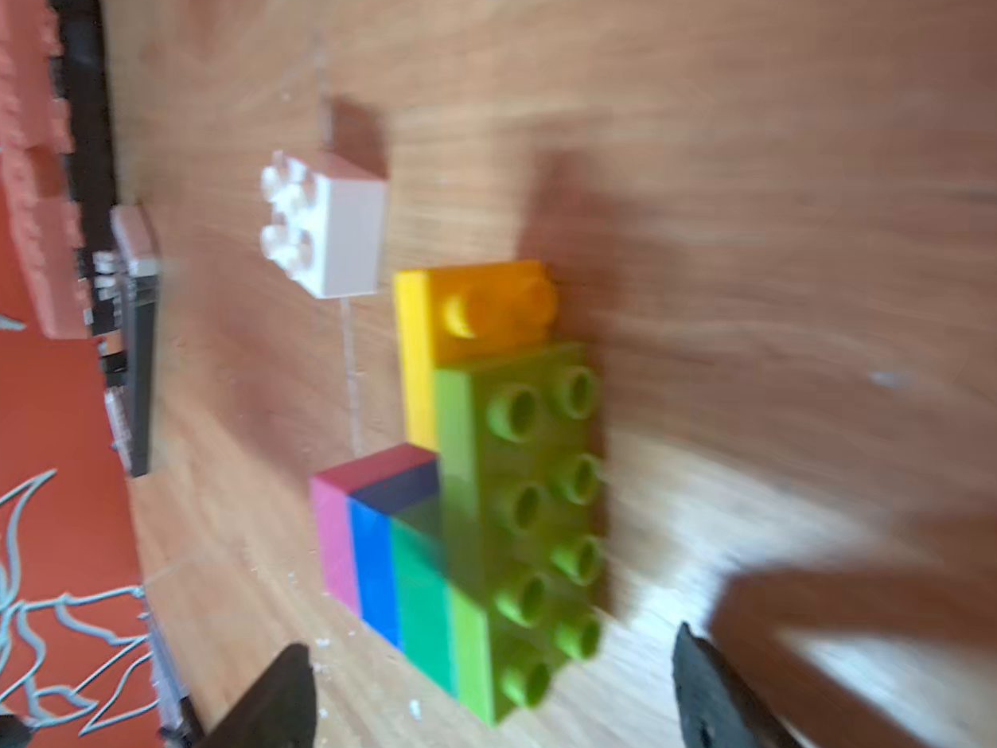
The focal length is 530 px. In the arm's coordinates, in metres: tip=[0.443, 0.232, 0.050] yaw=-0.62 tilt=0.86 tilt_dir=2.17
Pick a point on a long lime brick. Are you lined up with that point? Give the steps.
Long lime brick: pixel (516, 530)
Spot straight below the gripper: (531, 646)
Gap right in the image: about -0.003 m
Gap up in the image: about 0.021 m
Image right, in the arm's axes = (cos(yaw), sin(yaw)) = (cos(-0.62), sin(-0.62)) = (0.814, -0.581)
Image up, in the arm's axes = (-sin(yaw), cos(yaw)) = (0.581, 0.814)
Move = gap right * image right + gap up * image up = -0.003 * (0.814, -0.581) + 0.021 * (0.581, 0.814) = (0.010, 0.019) m
New position = tip + move = (0.443, 0.232) + (0.010, 0.019) = (0.453, 0.251) m
Distance to move = sqrt(0.010^2 + 0.019^2) = 0.021 m
Lined up (within 0.02 m)? 0.021 >= 0.02, so no
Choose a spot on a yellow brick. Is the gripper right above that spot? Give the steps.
Yellow brick: pixel (467, 314)
Spot straight below the gripper: (531, 646)
Gap right in the image: about -0.015 m
Gap up in the image: about 0.057 m
Image right, in the arm's axes = (cos(yaw), sin(yaw)) = (cos(-0.62), sin(-0.62)) = (0.814, -0.581)
Image up, in the arm's axes = (-sin(yaw), cos(yaw)) = (0.581, 0.814)
Move = gap right * image right + gap up * image up = -0.015 * (0.814, -0.581) + 0.057 * (0.581, 0.814) = (0.021, 0.055) m
New position = tip + move = (0.443, 0.232) + (0.021, 0.055) = (0.464, 0.287) m
Distance to move = sqrt(0.021^2 + 0.055^2) = 0.059 m
Lined up (within 0.02 m)? 0.059 >= 0.02, so no
